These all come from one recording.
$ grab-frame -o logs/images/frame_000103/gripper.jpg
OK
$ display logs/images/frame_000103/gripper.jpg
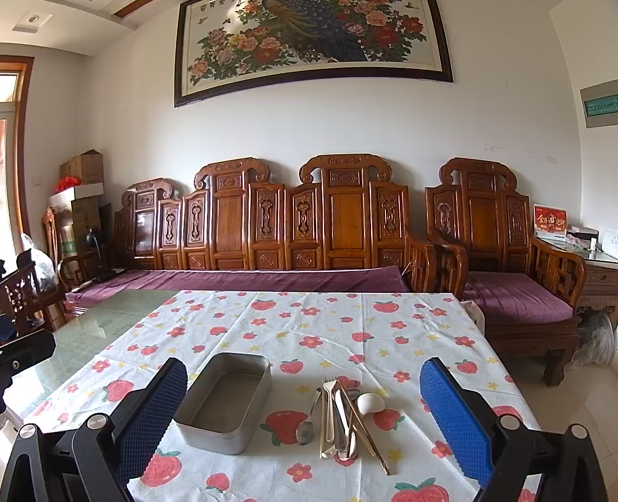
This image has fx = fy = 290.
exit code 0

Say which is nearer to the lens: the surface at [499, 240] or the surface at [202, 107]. surface at [499, 240]
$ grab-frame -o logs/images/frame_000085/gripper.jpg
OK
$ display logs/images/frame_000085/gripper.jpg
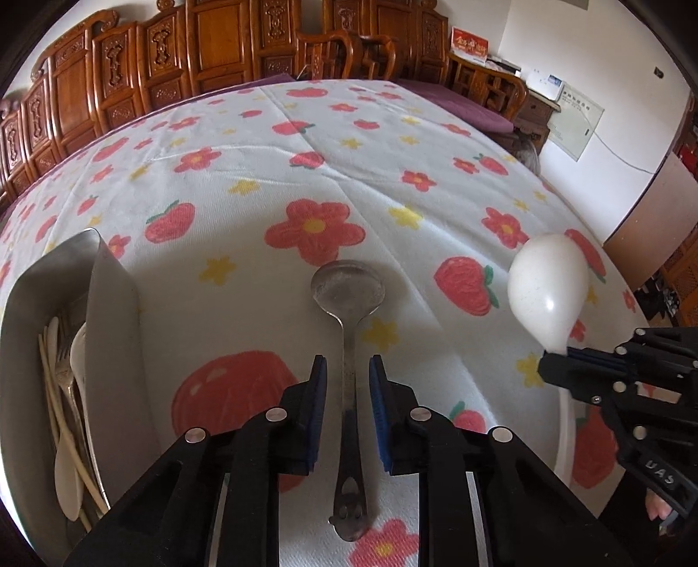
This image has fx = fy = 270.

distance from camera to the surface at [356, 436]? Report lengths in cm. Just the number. 11.1
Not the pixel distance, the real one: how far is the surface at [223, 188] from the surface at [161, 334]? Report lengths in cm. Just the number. 14.2
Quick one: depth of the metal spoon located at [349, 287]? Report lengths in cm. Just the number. 15.9
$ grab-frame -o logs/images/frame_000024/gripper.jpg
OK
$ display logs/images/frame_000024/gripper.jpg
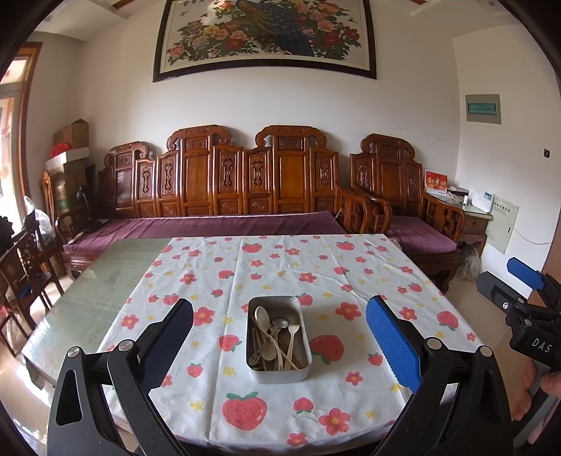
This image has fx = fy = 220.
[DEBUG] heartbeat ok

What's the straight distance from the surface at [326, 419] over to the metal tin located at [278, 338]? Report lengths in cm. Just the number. 21.6
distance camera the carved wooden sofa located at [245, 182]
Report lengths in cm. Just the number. 150.5
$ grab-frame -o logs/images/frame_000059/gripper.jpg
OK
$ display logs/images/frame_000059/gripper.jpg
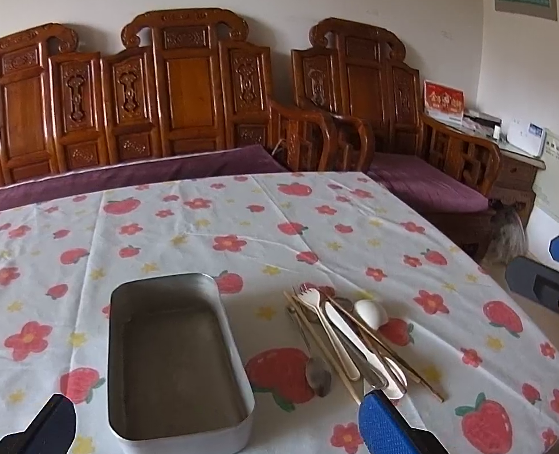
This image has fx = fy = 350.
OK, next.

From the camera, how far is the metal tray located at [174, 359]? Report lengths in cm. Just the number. 34.6
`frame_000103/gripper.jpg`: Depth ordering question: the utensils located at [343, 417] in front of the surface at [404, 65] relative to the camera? Yes
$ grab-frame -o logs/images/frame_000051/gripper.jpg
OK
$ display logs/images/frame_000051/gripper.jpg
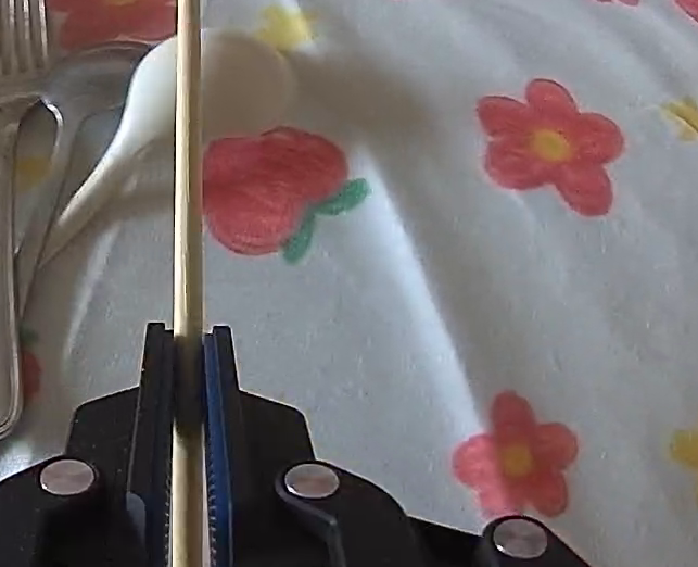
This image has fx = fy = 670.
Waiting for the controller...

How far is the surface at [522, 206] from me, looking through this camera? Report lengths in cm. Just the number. 21.0
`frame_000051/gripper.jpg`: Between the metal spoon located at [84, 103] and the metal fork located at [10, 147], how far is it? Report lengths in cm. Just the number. 3.1
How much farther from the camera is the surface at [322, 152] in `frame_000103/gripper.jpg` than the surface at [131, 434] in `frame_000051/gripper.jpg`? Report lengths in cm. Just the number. 152.3
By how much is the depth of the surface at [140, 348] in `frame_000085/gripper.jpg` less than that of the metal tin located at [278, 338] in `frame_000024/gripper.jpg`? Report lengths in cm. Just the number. 32.4
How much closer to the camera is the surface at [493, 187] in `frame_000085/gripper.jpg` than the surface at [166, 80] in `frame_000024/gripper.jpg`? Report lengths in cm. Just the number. 94.6
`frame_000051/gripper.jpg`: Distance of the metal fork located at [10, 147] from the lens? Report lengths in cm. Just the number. 20.5
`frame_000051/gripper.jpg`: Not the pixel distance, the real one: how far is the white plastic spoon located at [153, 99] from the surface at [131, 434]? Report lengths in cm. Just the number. 13.2
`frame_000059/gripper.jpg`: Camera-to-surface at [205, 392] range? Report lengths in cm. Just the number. 31.3
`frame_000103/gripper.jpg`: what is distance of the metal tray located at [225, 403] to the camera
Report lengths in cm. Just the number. 45.4
